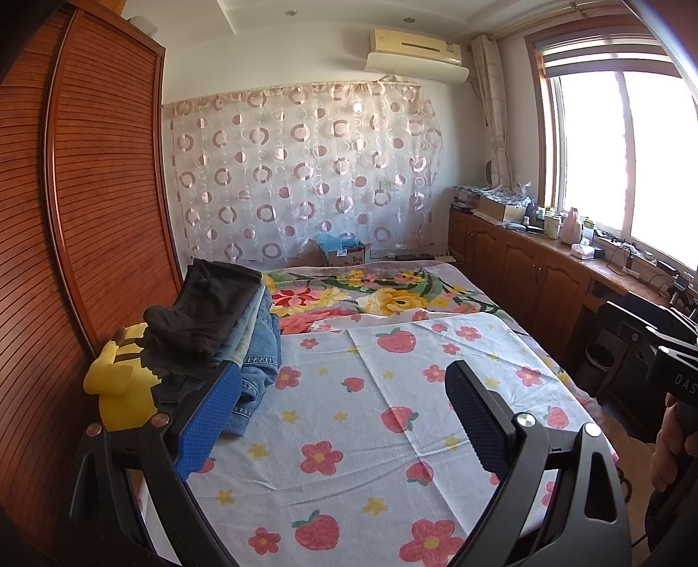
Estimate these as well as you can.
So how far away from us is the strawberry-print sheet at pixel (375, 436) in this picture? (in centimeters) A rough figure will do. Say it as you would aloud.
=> Thirty-one centimetres.
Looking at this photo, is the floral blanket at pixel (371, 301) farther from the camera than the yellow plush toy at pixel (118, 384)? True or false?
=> True.
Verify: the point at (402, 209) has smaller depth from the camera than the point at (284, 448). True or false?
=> False.
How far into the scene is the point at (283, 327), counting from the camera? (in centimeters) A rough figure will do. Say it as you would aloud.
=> One hundred two centimetres.
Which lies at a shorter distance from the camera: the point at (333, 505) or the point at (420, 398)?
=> The point at (333, 505).
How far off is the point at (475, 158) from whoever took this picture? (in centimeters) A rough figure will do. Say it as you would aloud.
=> One hundred ninety-seven centimetres.
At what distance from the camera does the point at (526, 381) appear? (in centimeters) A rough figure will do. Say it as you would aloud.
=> Thirty-six centimetres.
